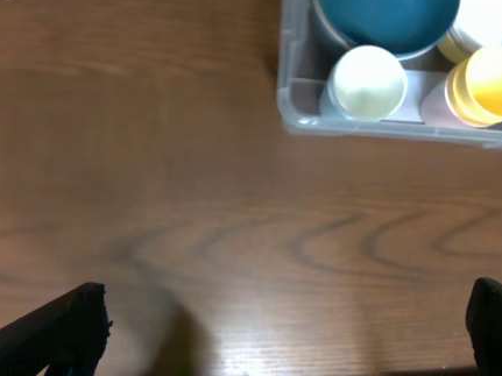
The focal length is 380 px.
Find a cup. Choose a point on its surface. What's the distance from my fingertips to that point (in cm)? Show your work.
Where the fingertips would meet: at (275, 300), depth ≈ 9.5 cm
Cup: at (363, 94), depth ≈ 38.6 cm
Forward = object depth - fingertip depth = 38.6 - 9.5 = 29.1 cm
Right of the fingertips ≈ 8.7 cm
Down from the fingertips ≈ -10.7 cm
Distance = sqrt(forward^2 + right^2 + down^2) = sqrt(29.1^2 + 8.7^2 + (-10.7)^2) = 32.2 cm
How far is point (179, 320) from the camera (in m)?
0.445
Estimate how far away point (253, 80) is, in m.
0.483
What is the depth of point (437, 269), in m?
0.488
